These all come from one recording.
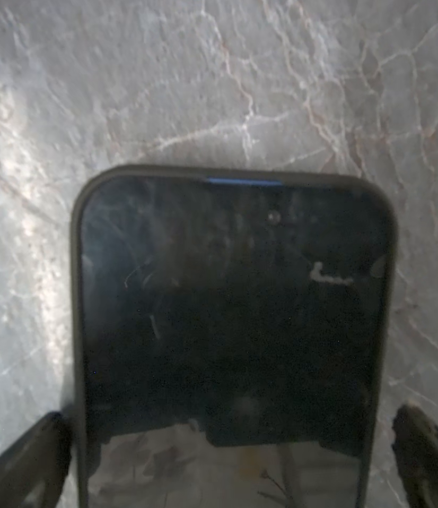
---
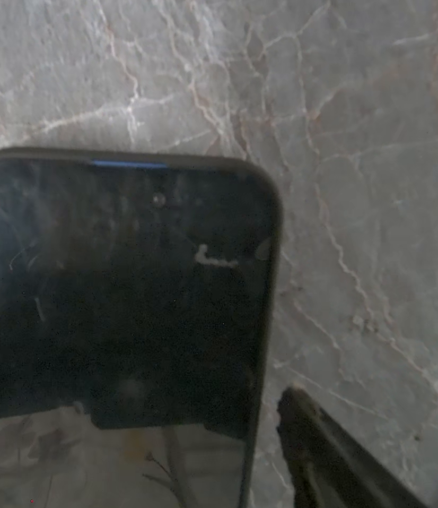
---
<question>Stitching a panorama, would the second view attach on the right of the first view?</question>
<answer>yes</answer>
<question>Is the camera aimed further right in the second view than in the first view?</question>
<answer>yes</answer>
